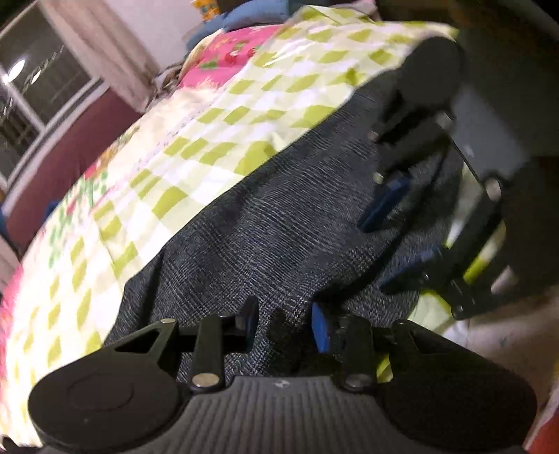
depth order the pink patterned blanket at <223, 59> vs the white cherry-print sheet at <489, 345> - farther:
The pink patterned blanket
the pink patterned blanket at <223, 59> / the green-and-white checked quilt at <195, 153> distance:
0.485 metres
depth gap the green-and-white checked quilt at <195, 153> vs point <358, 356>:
0.359 metres
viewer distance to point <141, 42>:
1.375 metres
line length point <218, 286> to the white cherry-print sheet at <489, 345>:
0.195 metres
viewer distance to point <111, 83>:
1.325 metres
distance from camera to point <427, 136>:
0.119 metres
